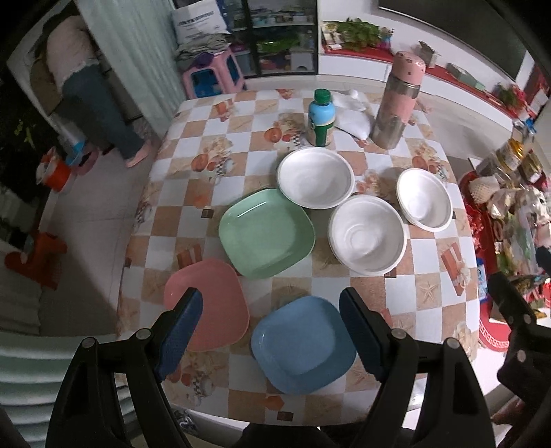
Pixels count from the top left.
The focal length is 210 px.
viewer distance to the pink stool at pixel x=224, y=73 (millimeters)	1036
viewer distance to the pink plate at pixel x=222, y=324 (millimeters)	335
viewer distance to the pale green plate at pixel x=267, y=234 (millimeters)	385
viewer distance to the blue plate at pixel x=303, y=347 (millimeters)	302
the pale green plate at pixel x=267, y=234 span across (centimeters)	15.8
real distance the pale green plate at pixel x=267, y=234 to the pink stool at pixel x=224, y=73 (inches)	49.0
